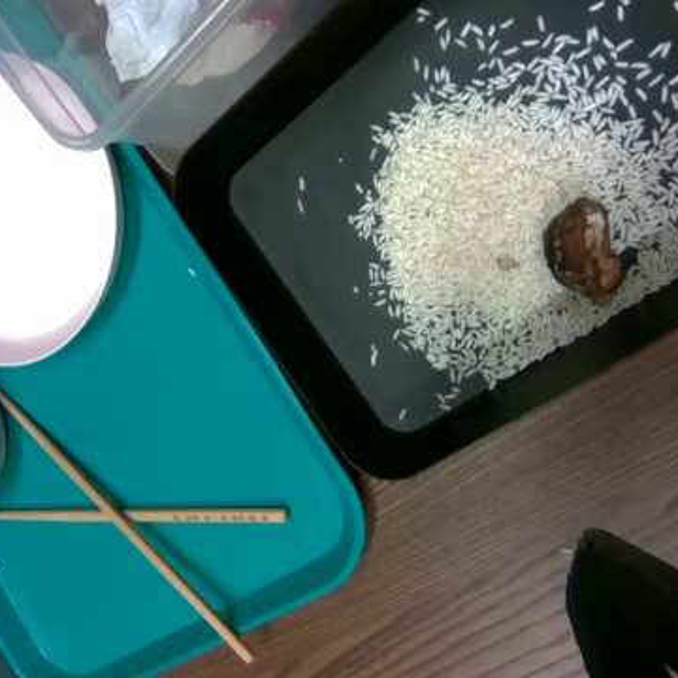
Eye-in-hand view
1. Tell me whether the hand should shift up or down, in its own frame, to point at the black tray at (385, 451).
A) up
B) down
B
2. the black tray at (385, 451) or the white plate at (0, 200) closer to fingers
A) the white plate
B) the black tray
B
